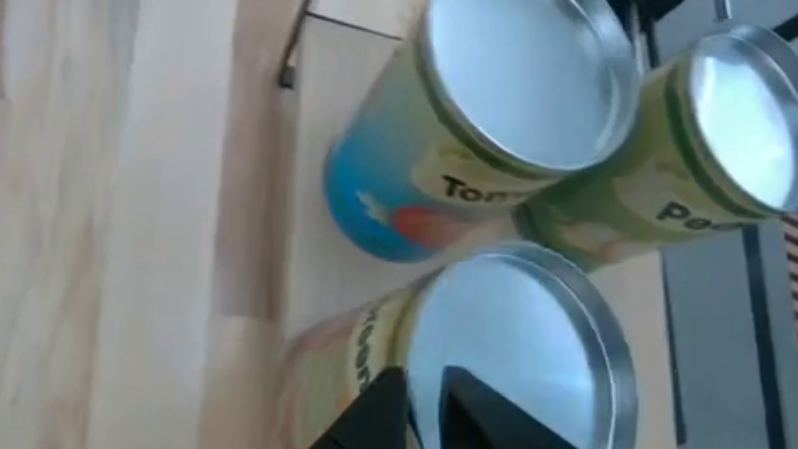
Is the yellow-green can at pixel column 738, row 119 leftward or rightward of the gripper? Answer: right
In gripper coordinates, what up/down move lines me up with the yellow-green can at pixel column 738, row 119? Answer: 4.9 centimeters up
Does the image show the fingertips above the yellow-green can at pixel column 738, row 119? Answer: no
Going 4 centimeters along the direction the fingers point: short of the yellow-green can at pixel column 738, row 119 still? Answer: yes
